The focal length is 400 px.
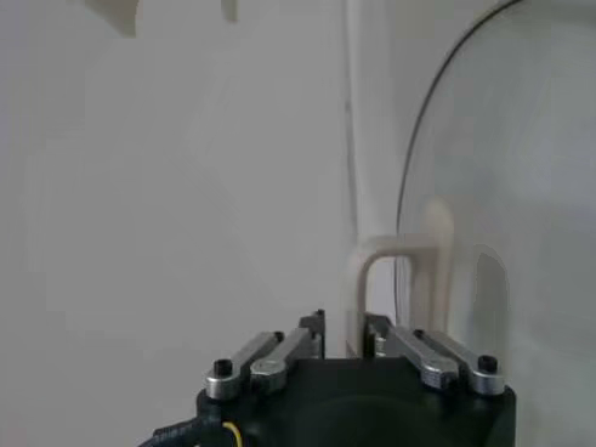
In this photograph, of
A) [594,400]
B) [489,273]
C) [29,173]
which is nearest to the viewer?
[594,400]

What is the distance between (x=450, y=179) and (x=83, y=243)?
438mm

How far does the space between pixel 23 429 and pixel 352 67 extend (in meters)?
0.61

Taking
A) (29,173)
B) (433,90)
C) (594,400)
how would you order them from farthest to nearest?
(29,173) → (433,90) → (594,400)

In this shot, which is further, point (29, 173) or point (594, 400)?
point (29, 173)

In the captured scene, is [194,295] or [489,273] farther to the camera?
[194,295]

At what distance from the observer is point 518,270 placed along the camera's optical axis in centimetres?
18.3

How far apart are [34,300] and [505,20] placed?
0.56 m

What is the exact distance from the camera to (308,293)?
0.54 metres

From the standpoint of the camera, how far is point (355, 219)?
53.1 centimetres

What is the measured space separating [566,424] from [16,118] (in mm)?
568

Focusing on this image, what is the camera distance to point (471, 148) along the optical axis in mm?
216

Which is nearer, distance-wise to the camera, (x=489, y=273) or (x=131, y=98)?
(x=489, y=273)

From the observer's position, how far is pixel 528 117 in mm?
167

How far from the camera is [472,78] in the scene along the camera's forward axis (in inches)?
8.19

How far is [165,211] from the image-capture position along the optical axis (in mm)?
501

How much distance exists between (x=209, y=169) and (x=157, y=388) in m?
0.29

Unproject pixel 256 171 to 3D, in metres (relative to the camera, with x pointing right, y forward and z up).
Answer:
(-0.051, 0.506, 0.065)

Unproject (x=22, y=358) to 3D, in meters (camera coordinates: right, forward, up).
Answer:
(-0.338, 0.505, -0.166)

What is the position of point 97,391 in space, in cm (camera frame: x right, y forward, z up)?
(-25.6, 52.1, -21.5)

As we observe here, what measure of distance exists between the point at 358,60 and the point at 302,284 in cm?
28.6

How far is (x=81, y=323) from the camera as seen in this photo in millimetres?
507

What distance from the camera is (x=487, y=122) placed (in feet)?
0.65
